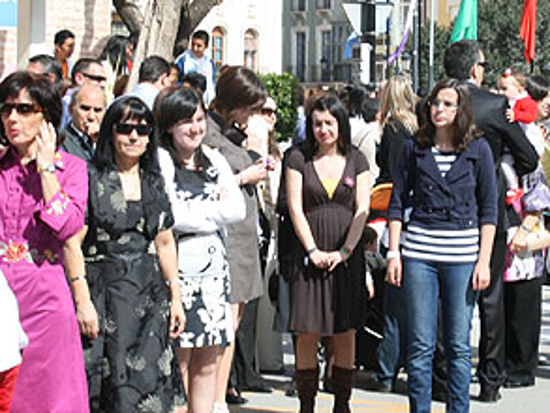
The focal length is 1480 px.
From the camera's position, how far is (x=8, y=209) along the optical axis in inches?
242

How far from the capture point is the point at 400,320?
898 centimetres

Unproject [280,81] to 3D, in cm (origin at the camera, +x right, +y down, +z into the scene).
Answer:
(16, -346, 4090)

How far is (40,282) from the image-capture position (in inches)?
242

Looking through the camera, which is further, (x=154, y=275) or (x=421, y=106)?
(x=421, y=106)

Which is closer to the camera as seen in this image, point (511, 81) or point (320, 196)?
point (320, 196)

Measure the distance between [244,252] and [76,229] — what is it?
7.74 feet

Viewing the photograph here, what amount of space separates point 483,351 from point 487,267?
168 cm

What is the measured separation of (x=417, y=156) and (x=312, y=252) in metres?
0.81

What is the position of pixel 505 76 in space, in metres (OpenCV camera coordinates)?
(1.63, -0.92, 10.37)

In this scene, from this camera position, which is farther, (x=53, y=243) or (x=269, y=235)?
(x=269, y=235)

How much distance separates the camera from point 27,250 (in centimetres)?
618

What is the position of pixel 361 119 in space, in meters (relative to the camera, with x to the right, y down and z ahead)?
(0.65, -0.66, 11.10)

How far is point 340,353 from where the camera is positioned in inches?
338

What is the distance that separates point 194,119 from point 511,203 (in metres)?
3.40

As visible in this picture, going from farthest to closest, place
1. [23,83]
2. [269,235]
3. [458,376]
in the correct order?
[269,235] → [458,376] → [23,83]

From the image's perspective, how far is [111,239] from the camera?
21.6 feet

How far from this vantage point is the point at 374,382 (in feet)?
33.4

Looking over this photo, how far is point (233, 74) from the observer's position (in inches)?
340

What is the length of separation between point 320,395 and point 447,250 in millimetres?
2217

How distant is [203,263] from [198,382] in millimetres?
601

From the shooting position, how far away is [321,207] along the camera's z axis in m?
8.48

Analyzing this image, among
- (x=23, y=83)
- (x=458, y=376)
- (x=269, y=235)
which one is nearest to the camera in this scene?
(x=23, y=83)
